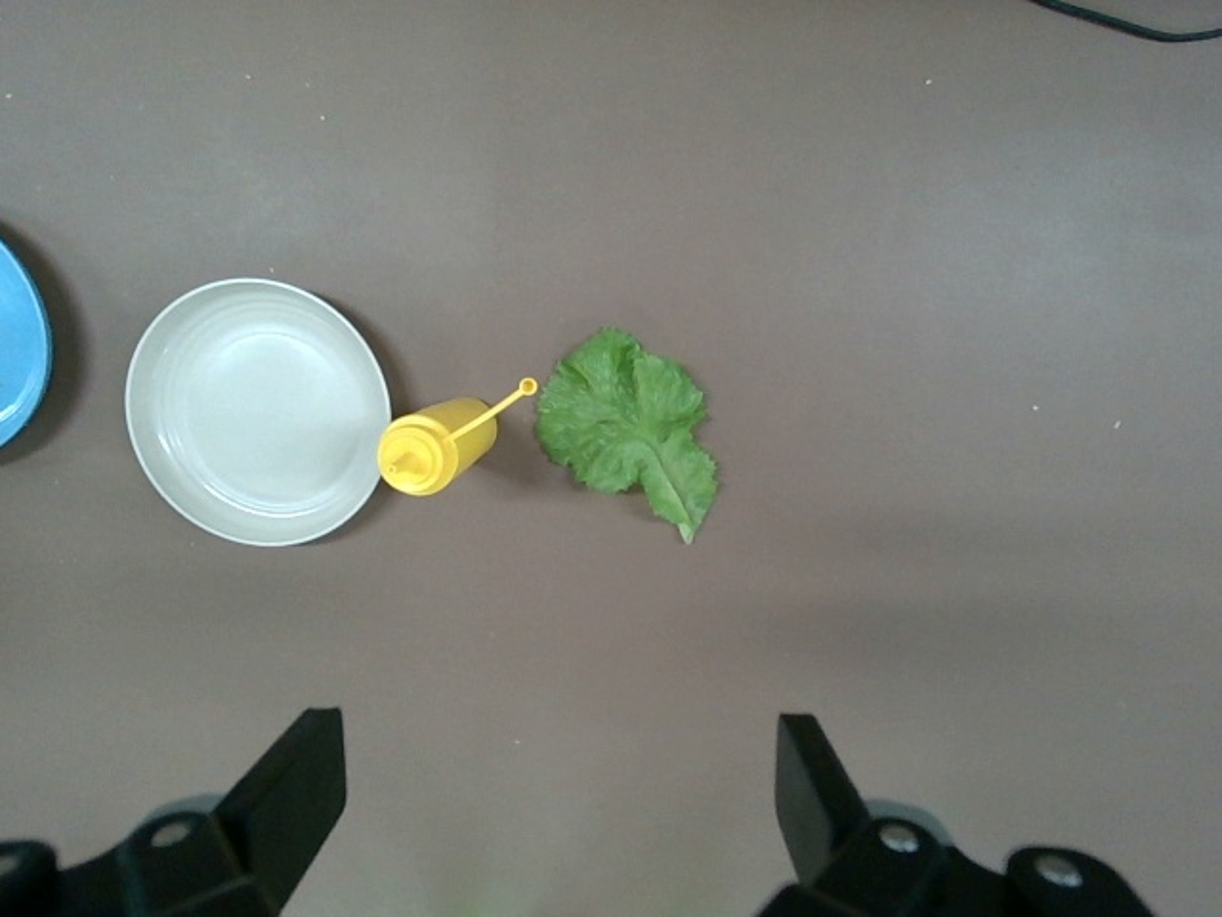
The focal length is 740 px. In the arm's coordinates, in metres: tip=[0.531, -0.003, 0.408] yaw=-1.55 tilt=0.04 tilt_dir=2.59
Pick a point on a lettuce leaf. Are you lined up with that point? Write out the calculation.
Lettuce leaf: at (621, 409)
Where the gripper would land: (607, 464)
Offset right in the image ≈ 0.011 m
Offset up in the image ≈ 0.040 m
Image right, in the arm's axes = (cos(yaw), sin(yaw)) = (cos(-1.55), sin(-1.55)) = (0.021, -1.000)
Image up, in the arm's axes = (-sin(yaw), cos(yaw)) = (1.000, 0.021)
Move = offset right * image right + offset up * image up = 0.011 * (0.021, -1.000) + 0.040 * (1.000, 0.021) = (0.040, -0.010) m
Goal = tip + move = (0.531, -0.003) + (0.040, -0.010) = (0.571, -0.013) m
Distance to move = sqrt(0.040^2 + (-0.010)^2) = 0.041 m
Lined up (within 0.02 m)? 0.041 >= 0.02, so no
